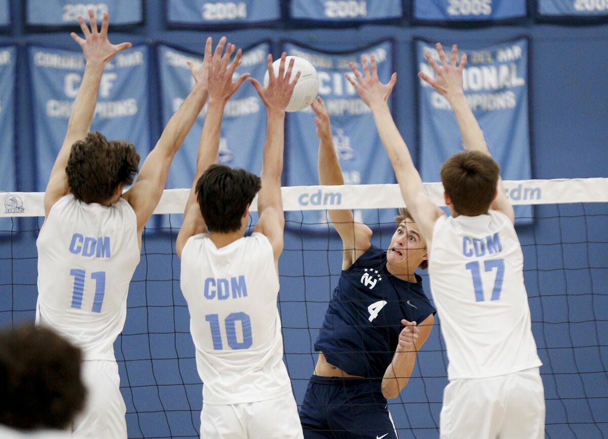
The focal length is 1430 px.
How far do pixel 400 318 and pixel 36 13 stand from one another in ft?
26.8

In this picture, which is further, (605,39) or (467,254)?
(605,39)

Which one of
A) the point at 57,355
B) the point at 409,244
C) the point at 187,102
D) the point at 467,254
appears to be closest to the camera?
the point at 57,355

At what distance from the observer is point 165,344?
15.3 m

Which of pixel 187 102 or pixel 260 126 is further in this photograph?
pixel 260 126

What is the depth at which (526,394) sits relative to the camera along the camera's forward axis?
611 cm

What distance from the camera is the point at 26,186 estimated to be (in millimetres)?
15680

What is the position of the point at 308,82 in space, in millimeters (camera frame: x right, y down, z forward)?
(28, -890, 9266)

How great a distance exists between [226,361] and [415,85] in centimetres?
962

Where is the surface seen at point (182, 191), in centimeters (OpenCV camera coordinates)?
(-73, -17, 858)

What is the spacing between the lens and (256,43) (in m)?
15.6

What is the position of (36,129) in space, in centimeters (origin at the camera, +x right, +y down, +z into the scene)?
(-294, -99, 1570)

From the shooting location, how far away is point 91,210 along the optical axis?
273 inches

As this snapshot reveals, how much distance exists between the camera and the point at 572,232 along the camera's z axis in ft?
50.9

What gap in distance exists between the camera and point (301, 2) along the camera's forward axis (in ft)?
51.4

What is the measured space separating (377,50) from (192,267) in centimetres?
954

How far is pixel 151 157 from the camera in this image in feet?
24.2

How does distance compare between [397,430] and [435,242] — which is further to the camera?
[397,430]

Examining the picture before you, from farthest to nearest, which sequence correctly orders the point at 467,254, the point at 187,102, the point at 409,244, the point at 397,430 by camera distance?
the point at 397,430
the point at 409,244
the point at 187,102
the point at 467,254

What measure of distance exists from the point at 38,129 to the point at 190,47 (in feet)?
6.23

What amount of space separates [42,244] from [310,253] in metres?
8.86

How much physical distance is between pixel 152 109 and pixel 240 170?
929 centimetres

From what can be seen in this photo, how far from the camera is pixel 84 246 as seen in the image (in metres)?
6.86
